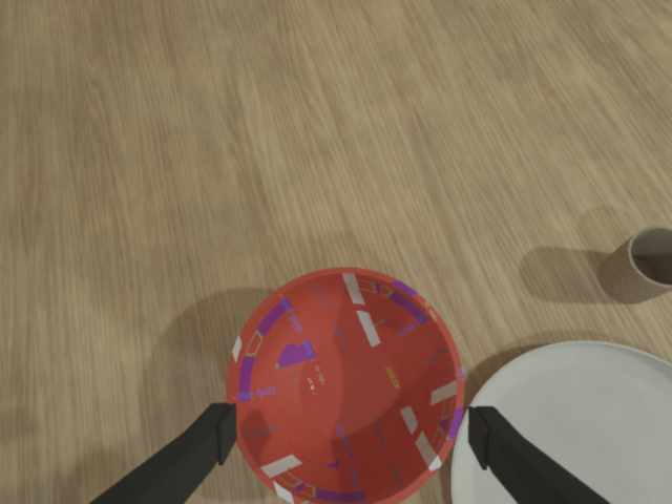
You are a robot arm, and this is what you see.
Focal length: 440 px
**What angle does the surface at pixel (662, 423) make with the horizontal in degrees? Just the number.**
0

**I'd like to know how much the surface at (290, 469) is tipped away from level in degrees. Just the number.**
66

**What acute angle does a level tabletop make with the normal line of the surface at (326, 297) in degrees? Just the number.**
27

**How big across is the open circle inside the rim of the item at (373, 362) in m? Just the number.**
0.109

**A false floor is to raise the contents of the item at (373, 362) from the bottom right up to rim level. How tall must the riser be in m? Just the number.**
0.046

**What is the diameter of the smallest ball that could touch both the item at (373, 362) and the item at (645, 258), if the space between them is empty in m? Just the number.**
0.105

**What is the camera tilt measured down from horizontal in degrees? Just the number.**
68

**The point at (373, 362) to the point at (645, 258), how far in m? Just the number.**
0.175

